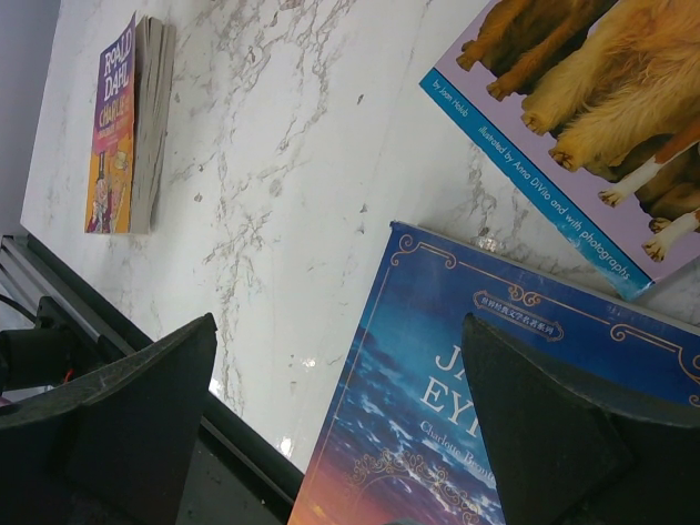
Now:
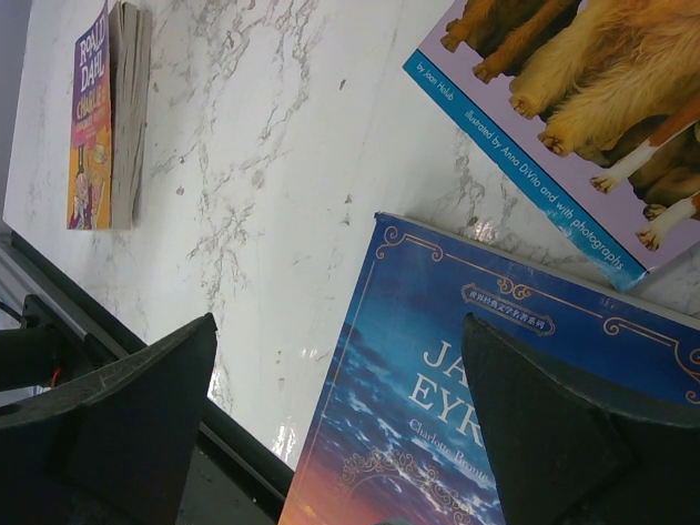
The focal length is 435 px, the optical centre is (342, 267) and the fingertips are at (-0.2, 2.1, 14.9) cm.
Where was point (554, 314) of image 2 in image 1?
[562, 320]
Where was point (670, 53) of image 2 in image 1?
[675, 76]
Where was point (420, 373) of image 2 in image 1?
[432, 376]
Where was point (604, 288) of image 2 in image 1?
[611, 296]
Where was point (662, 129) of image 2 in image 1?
[667, 147]
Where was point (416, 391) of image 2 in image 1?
[428, 393]
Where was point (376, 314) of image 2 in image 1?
[390, 319]
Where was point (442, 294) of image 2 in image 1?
[454, 300]
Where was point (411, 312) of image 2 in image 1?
[424, 317]
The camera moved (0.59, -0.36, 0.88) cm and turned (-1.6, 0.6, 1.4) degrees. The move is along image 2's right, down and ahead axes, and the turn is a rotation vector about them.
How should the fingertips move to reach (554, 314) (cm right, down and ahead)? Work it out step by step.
In image 1: (562, 320)
Lens distortion: small
Corrected for the turn = (562, 320) rotated by (1.6, -0.6, -1.4) degrees = (557, 302)
Disparity in y = 302 − 314 = -12 px
Pixels from centre = 302 − 267 = 35 px
Depth = (focal length × move down − pixels from centre × move ahead) ÷ disparity = (435 × (-0.36) − 35 × 0.88) ÷ (-12) = (-156.6 − 30.8) ÷ (-12) = -187.4 ÷ (-12) = 15.6 cm
Right of the camera = (x − centre x) × depth ÷ focal length = (554 − 342) × 15.6 ÷ 435 = 7.6 cm
Down from the camera = (y − centre y) × depth ÷ focal length = (314 − 267) × 15.6 ÷ 435 = 1.7 cm
Offset = (right, down, depth) − fingertips = (7.6, 1.7, 15.6) − (-0.2, 2.1, 14.9) = (7.8, -0.4, 0.7) cm
Between the fingers? no
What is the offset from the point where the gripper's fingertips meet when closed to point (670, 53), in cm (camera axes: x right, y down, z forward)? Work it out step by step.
In image 1: (675, 76)
Lens distortion: small
Corrected for the turn = (675, 76) rotated by (1.6, -0.6, -1.4) degrees = (667, 55)
Disparity in x = 667 − 670 = -3 px, too small to triangulate
Depth ≈ 15.6 cm
Right of the camera ≈ 11.9 cm
Down from the camera ≈ -7.8 cm
Offset = (right, down, depth) − fingertips = (11.9, -7.8, 15.6) − (-0.2, 2.1, 14.9) = (12.1, -9.9, 0.7) cm
Between the fingers? no
